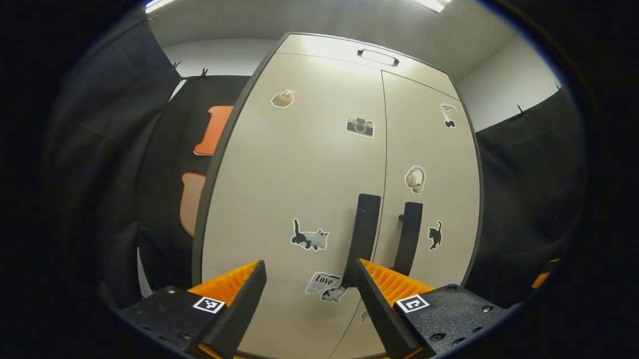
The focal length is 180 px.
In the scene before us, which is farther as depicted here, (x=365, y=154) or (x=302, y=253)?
(x=365, y=154)

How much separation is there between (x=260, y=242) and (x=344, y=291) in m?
0.149

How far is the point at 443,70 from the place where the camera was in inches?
15.20

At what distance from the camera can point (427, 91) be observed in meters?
0.334

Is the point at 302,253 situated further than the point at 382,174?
No

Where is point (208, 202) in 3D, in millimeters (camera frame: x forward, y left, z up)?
(223, 159, -39)

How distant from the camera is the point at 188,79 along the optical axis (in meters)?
0.703

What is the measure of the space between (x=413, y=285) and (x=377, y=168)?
205mm

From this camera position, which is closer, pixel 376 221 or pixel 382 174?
pixel 376 221

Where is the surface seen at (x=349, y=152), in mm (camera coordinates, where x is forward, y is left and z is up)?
(266, -46, 45)

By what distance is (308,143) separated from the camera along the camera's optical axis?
0.858ft

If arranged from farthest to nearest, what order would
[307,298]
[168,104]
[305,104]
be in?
[168,104], [305,104], [307,298]

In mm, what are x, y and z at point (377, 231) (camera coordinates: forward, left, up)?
(244, -85, -86)

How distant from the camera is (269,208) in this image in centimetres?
23.4

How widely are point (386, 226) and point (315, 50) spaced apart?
1.519 ft

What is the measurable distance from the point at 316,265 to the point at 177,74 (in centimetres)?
124.2

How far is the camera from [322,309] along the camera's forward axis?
0.209 metres

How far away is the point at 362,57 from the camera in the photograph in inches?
13.56

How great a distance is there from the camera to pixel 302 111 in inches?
10.81

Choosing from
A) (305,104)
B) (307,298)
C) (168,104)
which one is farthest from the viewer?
(168,104)

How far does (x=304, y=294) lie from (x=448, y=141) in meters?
0.407

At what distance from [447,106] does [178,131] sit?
104.4 centimetres

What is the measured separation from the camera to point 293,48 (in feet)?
1.092
